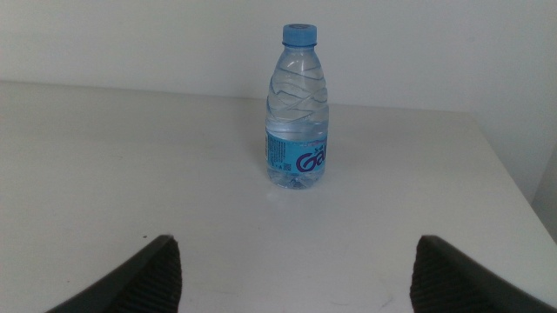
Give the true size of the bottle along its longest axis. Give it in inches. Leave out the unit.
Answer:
6.6
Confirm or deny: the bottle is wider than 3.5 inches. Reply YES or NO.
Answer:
NO
